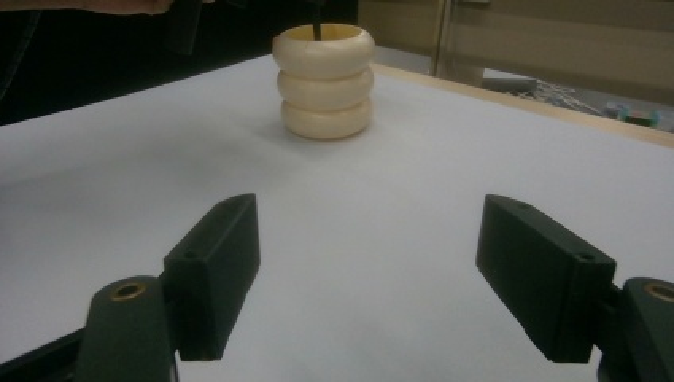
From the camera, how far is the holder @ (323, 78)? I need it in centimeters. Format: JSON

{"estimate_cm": 32.4}

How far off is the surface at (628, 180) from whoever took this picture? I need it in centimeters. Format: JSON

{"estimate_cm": 29.8}

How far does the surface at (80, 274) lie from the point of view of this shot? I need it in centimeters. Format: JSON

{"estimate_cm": 22.6}

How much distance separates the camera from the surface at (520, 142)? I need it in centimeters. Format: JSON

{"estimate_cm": 35.7}

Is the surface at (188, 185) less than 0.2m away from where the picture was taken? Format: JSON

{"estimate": false}

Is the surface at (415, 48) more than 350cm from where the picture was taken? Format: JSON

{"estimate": false}

